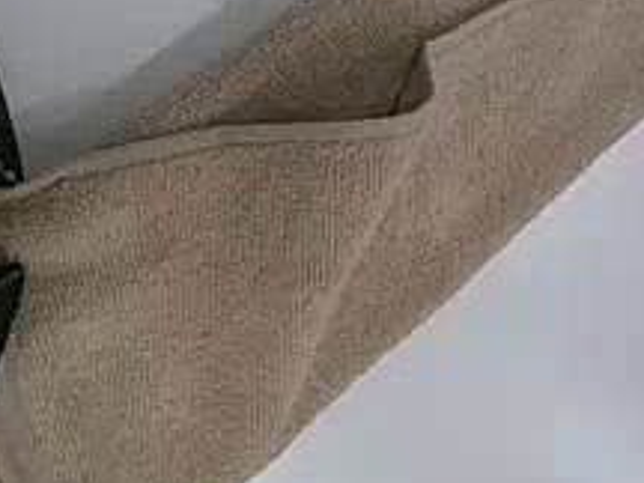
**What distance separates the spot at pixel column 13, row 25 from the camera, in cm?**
19.2

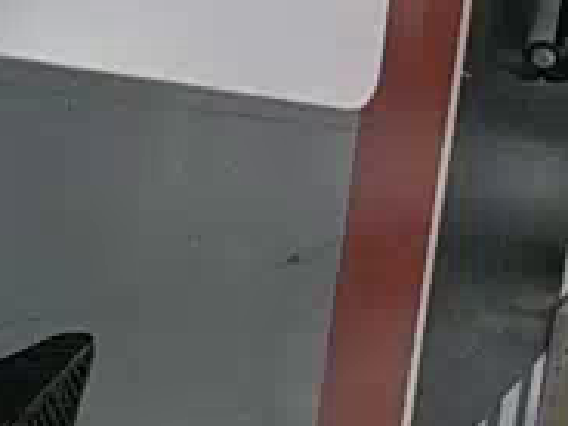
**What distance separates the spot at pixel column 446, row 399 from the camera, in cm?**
368.7

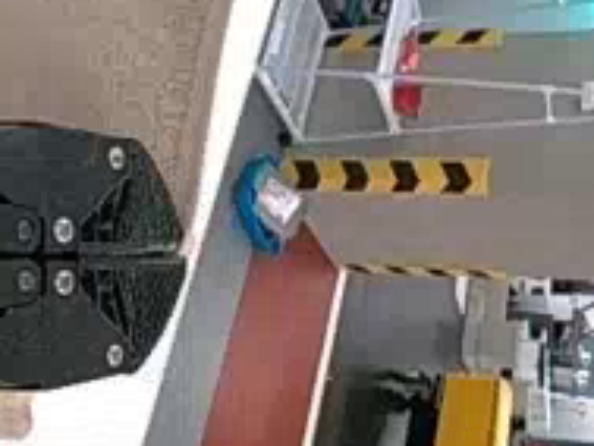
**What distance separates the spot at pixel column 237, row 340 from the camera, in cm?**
239.7

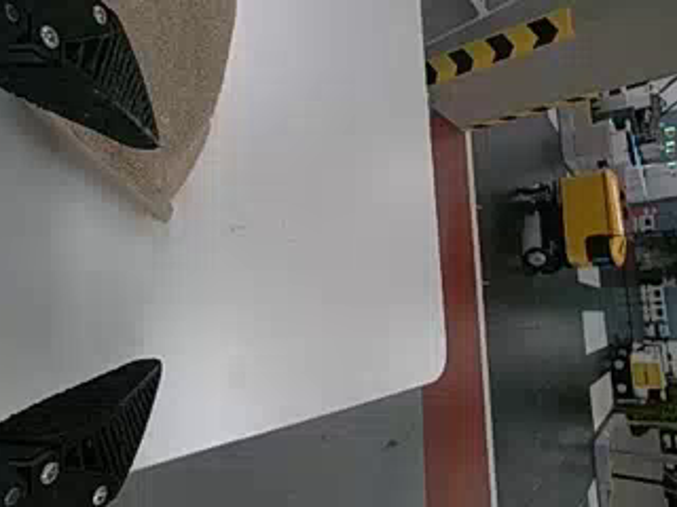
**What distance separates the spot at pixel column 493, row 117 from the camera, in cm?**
277.8

